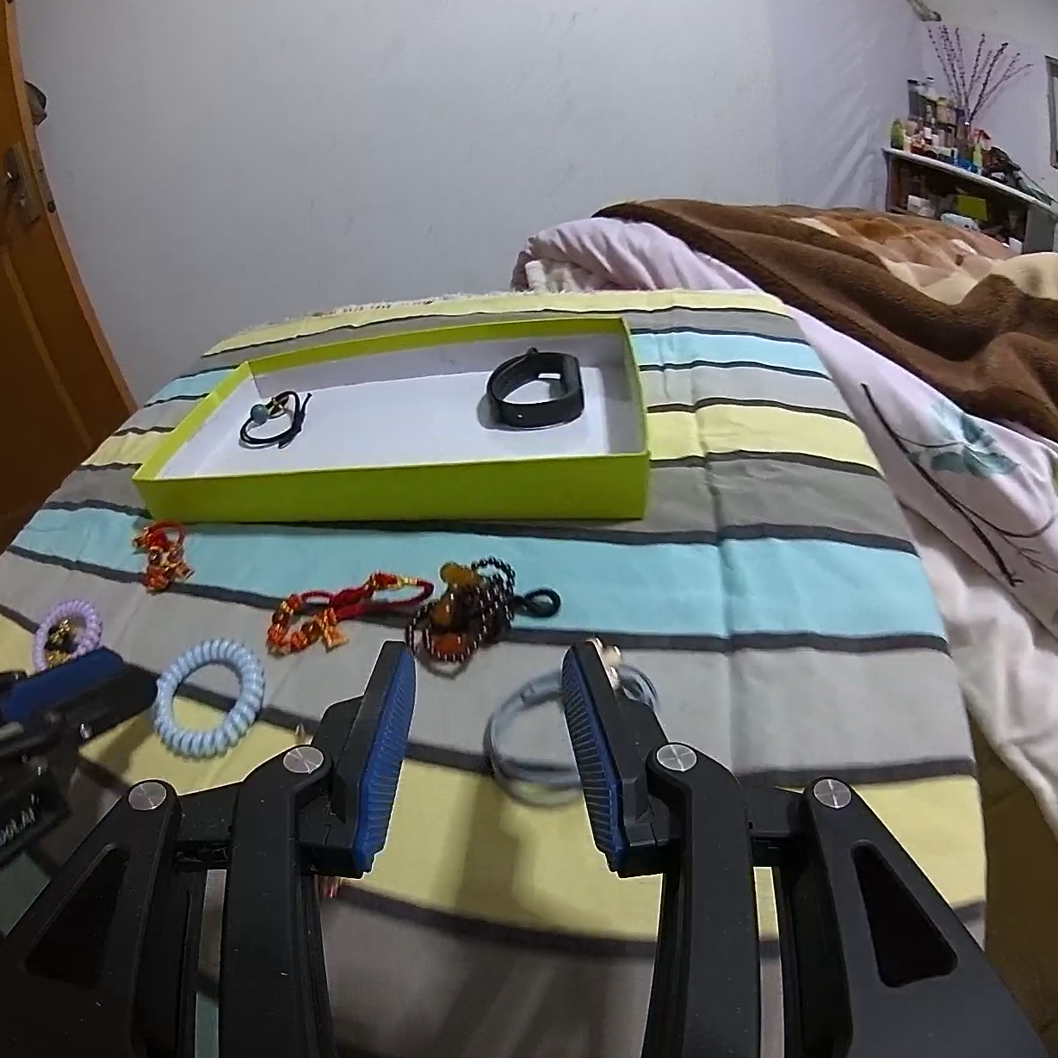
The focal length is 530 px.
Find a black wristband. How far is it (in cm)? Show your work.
Pixel: (523, 415)
Endpoints: (487, 396), (580, 380)
Size in pixels = √((580 − 487)² + (396 − 380)²) = 94 px
Physical size ≈ 5.3 cm
Depth = focal length × physical size ÷ size in pixels = 530 × 5.3 ÷ 94 = 29.9 cm
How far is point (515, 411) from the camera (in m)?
0.274
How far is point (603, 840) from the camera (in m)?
0.071
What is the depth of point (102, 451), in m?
0.383
